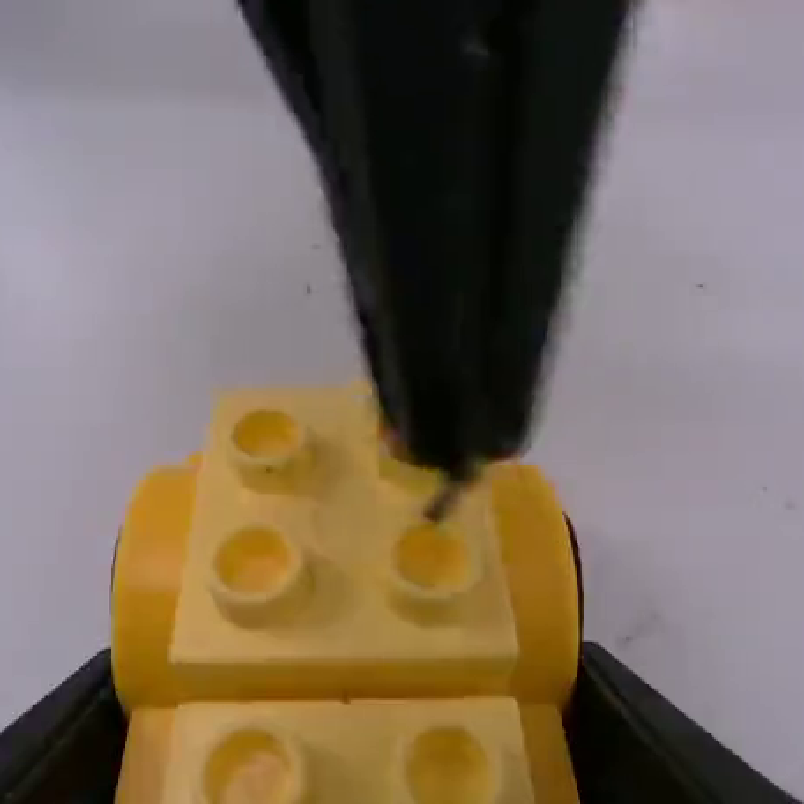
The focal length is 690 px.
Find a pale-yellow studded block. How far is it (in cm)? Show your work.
Position in the image: (364, 771)
Edge pixels: (166, 772), (528, 772)
Span in pixels = 528 - 166 = 362 px
True span ≈ 3.3 cm
Depth = focal length · true span / span in pixels = 690 · 3.3 / 362 = 6.3 cm
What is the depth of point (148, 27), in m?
0.283
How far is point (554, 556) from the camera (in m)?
0.081
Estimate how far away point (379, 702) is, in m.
0.065
